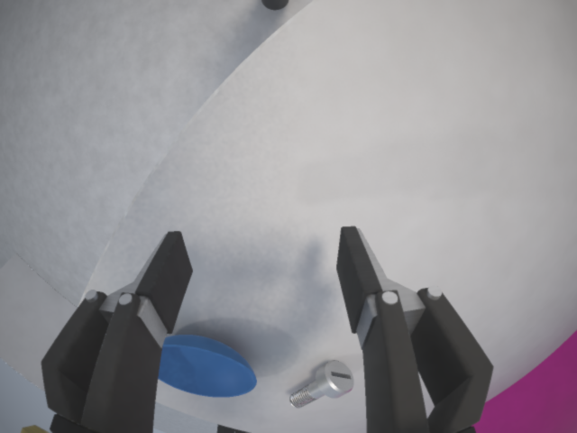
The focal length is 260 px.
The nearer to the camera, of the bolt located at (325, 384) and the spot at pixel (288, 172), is the spot at pixel (288, 172).
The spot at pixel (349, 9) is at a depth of 9.4 cm.
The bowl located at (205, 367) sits 22.4 cm from the camera.
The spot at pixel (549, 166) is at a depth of 13.5 cm.
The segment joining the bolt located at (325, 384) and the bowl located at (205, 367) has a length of 12.2 cm.
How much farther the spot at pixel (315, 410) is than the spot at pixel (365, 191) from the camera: 17.0 cm.
